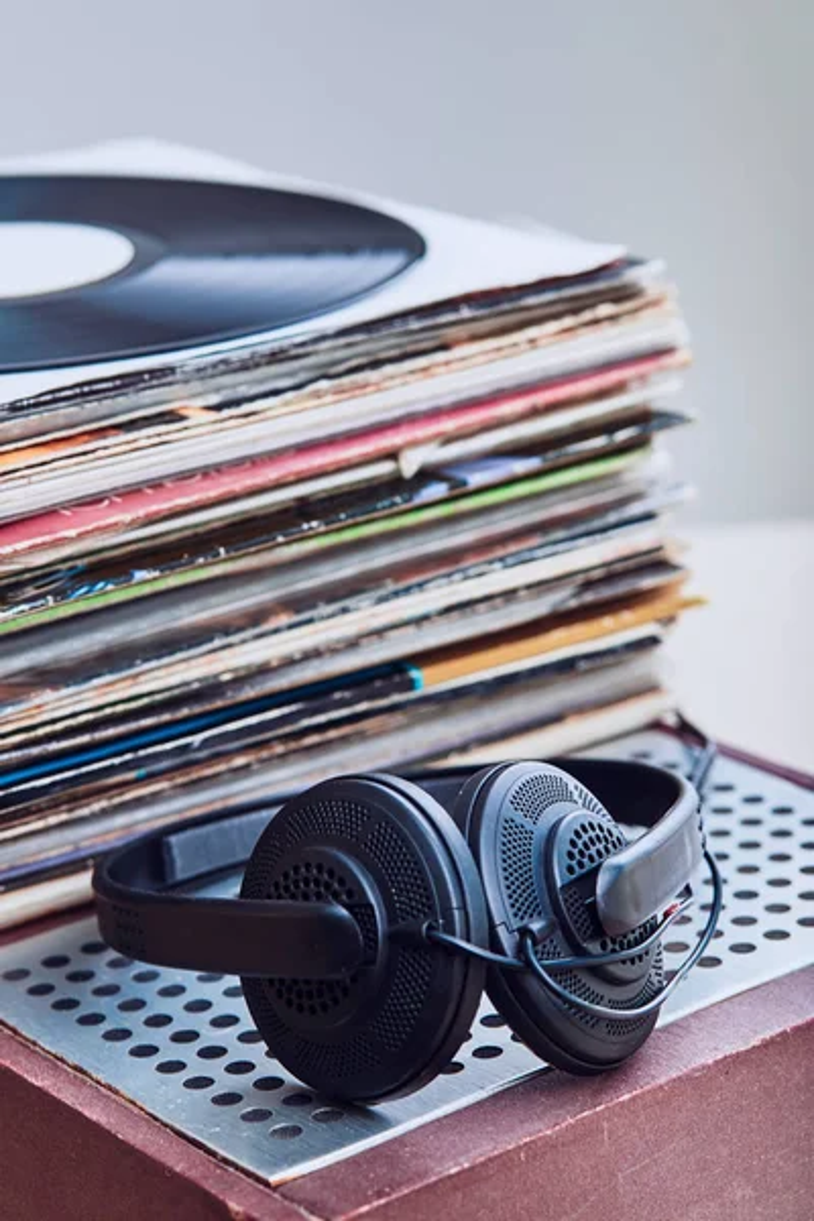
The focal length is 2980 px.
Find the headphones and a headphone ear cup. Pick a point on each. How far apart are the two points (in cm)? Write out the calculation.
Headphones: at (430, 912), depth ≈ 82.9 cm
Headphone ear cup: at (395, 971), depth ≈ 83.7 cm
Offset across the image ≈ 2.0 cm
Depth offset = 83.7 − 82.9 = 0.8 cm
Distance = √(offset across the image² + depth offset²) = √(2.0² + 0.8²) = 2.2 cm
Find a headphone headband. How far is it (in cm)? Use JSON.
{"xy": [332, 931], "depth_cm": 83.4}
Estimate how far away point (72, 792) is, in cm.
101.5
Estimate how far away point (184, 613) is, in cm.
101.7
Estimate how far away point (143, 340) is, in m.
0.999
